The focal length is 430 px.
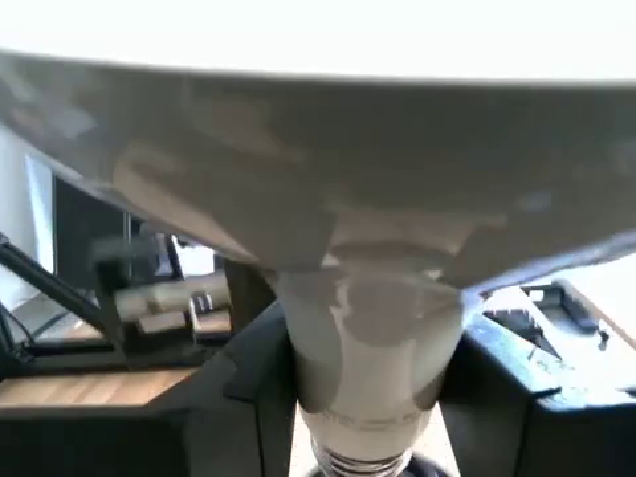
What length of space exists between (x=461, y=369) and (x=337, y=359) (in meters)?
0.024

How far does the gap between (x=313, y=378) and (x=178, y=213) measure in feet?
0.146

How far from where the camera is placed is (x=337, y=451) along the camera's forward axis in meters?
0.095

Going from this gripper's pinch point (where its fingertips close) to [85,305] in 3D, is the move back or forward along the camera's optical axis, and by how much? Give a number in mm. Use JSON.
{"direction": "forward", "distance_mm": 457}

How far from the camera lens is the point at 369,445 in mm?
91

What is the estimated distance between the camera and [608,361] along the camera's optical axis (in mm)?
531

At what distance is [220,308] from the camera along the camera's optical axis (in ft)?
0.628

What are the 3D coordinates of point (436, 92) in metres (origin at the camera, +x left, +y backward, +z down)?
(-0.011, -0.039, -0.013)

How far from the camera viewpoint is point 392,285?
0.062m

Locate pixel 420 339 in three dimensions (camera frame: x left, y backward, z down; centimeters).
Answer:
(-1.7, -7.1, 1.7)

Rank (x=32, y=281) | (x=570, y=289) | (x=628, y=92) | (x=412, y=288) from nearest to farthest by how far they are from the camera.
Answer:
(x=628, y=92)
(x=412, y=288)
(x=32, y=281)
(x=570, y=289)

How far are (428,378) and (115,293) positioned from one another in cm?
15.0

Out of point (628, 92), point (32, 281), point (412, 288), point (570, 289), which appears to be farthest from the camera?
point (570, 289)

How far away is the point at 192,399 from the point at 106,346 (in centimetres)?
64.6

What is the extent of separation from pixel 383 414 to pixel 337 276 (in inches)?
1.49

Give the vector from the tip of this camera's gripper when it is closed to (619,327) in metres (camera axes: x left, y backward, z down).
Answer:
(-0.404, -0.473, 0.105)

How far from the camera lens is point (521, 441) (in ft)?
0.200

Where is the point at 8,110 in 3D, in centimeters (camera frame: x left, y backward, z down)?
(3.6, -5.0, -1.5)

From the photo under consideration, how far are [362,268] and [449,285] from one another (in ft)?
0.042

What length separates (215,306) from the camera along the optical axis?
7.50 inches

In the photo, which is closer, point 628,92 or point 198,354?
point 628,92

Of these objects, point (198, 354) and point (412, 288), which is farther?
point (198, 354)

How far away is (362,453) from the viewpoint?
0.308 feet

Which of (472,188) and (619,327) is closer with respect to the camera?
(472,188)

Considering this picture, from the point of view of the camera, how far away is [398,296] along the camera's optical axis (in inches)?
2.49

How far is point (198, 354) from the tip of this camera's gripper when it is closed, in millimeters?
518

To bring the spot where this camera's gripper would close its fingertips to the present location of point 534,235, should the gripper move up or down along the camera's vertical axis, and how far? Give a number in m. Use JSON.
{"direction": "up", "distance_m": 0.019}
